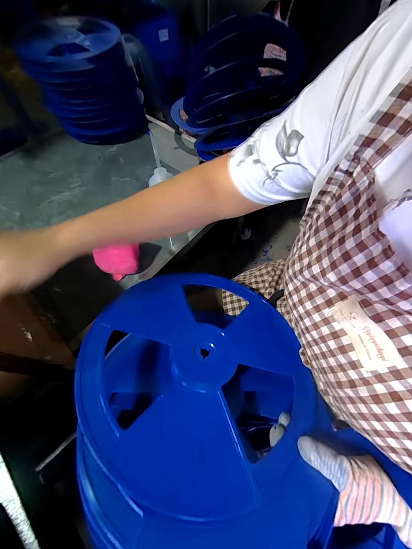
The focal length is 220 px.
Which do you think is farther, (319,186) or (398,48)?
(319,186)

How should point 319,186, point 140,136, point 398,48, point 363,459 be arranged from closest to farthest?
point 398,48 → point 319,186 → point 363,459 → point 140,136

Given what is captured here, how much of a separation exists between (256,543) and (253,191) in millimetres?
345

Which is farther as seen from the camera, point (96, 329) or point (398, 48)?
point (96, 329)

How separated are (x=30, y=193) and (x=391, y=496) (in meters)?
1.07

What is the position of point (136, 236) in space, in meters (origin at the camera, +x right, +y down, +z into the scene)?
(-0.095, -0.052, 0.306)

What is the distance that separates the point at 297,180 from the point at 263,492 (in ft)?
1.05

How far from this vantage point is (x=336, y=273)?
0.638 feet

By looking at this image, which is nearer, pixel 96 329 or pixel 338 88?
pixel 338 88

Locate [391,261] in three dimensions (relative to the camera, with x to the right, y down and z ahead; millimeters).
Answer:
(126, -9, 153)

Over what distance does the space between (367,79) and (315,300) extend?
7.34 inches

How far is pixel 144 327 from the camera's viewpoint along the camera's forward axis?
0.33m

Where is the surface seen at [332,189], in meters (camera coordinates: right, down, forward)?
(0.121, -0.081, 0.214)

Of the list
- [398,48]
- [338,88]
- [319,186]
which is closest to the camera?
[398,48]

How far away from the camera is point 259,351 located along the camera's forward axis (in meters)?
0.34

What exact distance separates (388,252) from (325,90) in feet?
0.47

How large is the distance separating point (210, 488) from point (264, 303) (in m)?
0.27

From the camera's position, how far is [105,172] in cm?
78.7

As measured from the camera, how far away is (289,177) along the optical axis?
234 millimetres

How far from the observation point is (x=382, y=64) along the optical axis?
15.2 centimetres

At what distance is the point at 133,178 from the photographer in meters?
0.77

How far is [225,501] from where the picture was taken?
0.22 metres

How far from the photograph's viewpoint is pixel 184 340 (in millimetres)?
334
